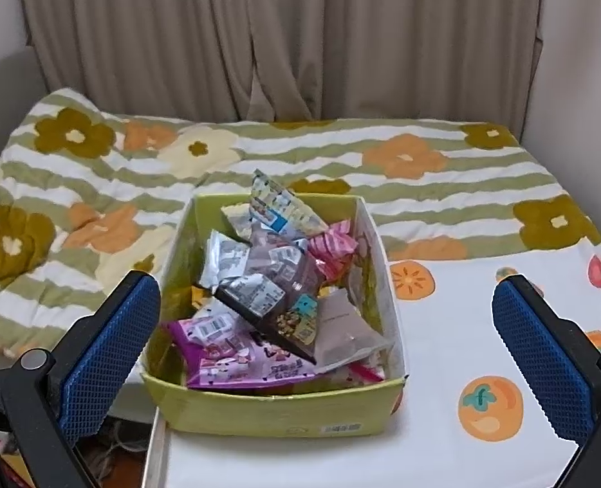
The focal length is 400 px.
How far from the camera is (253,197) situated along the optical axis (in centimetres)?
55.3

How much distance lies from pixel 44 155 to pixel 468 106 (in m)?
1.815

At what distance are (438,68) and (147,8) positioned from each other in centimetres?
130.2

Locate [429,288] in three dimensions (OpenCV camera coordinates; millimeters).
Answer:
(220, 82, 659)

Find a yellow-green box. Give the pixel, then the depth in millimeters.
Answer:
(277, 413), 398 millimeters

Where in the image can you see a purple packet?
[232, 359]

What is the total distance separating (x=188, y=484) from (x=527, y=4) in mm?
1948

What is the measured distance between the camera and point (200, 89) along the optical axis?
1.588 meters

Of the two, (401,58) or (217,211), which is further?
(401,58)

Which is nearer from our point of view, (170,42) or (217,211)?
(217,211)

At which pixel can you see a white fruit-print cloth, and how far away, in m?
(457, 380), 0.518 m

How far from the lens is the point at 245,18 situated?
53.35 inches

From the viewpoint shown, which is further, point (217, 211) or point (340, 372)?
point (217, 211)

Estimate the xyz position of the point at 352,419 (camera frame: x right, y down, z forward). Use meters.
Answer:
(0.055, 0.204, 0.420)

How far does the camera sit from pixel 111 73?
1496 millimetres

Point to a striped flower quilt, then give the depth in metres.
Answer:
(392, 170), 1.359 metres

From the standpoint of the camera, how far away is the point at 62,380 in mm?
75

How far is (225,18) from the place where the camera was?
52.48 inches

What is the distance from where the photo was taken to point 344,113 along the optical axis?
1.680 m

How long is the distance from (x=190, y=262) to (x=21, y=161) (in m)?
1.003

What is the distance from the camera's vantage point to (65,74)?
57.10 inches
